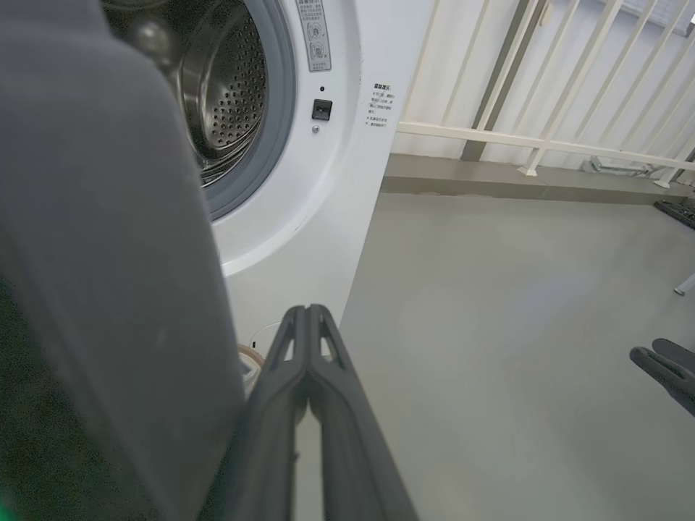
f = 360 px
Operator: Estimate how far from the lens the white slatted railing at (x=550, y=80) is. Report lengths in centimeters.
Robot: 134.0 centimeters
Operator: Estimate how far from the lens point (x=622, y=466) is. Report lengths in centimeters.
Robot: 64.6 centimeters
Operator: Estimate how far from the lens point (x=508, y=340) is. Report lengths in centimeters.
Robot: 82.6 centimeters
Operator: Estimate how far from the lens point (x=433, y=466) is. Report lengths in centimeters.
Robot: 57.0 centimeters
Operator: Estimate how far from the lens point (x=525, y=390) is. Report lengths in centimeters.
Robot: 73.0 centimeters
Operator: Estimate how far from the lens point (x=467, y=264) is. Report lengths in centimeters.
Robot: 104.0 centimeters
